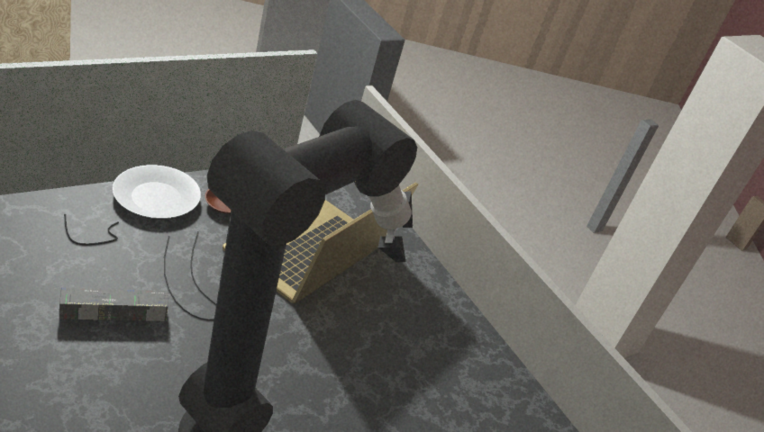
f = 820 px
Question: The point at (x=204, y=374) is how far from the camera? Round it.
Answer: Around 4 ft

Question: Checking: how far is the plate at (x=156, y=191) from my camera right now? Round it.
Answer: Around 6 ft

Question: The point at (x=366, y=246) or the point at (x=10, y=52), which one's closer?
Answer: The point at (x=366, y=246)

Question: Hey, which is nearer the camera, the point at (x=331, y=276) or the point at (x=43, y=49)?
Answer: The point at (x=331, y=276)

